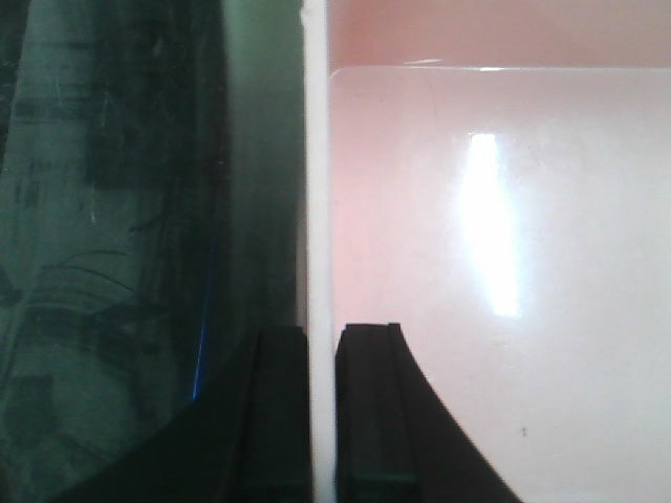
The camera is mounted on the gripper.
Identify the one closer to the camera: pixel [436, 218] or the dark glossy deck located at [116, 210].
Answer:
Pixel [436, 218].
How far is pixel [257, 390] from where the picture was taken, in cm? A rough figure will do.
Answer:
Around 9 cm.
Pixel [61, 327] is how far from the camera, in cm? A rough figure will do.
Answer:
Around 22 cm.
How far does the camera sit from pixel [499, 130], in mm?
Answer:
Around 211 mm.
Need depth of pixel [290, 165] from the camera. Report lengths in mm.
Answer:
Around 247 mm.
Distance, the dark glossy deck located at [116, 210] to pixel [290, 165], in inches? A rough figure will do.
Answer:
Around 3 in.
